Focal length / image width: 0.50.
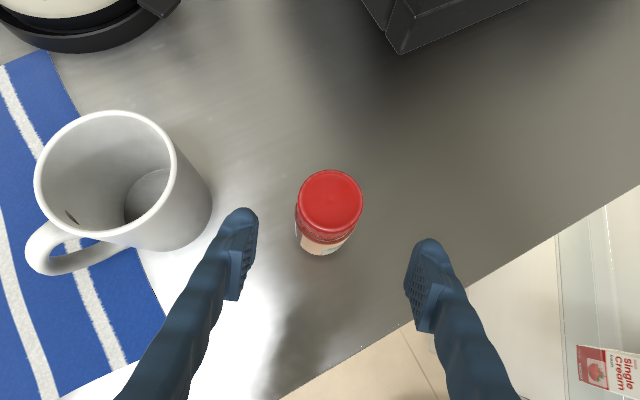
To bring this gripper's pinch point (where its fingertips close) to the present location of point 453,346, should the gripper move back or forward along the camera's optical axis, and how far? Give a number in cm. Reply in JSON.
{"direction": "back", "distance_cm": 5.8}

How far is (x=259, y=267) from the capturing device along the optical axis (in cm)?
27.5

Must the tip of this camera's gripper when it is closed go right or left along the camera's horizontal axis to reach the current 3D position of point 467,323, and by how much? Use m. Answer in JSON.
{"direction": "right", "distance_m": 0.046}

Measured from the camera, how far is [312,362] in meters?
0.259

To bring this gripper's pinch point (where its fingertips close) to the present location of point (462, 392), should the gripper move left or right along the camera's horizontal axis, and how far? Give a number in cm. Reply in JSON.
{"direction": "right", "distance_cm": 3.8}

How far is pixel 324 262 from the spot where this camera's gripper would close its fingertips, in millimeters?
108

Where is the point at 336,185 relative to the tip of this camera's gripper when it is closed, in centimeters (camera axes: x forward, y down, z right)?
(1.5, -3.6, 0.3)

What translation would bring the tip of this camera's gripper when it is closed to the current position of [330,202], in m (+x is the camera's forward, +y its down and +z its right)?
(0.012, -0.026, -0.001)

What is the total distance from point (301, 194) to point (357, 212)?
0.109 ft

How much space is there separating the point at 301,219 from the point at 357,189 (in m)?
0.037

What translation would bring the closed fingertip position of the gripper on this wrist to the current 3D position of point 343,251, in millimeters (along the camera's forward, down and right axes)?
(108, 17, 13)

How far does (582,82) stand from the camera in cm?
34.3

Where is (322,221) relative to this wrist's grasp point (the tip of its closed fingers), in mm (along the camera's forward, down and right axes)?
(9, -16, -5)

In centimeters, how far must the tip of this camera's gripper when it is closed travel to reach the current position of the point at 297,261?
11.0

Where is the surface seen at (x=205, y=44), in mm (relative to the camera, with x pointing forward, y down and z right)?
(329, -155, -114)

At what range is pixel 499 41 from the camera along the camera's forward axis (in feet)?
1.151

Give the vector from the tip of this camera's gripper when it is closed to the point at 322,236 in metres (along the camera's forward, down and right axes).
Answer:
(0.021, -0.006, -0.005)

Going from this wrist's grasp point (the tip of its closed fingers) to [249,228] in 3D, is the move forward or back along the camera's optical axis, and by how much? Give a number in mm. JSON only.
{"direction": "back", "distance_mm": 18}

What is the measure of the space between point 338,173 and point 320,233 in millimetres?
36

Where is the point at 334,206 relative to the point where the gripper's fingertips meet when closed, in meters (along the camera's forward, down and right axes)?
(0.011, -0.024, 0.001)
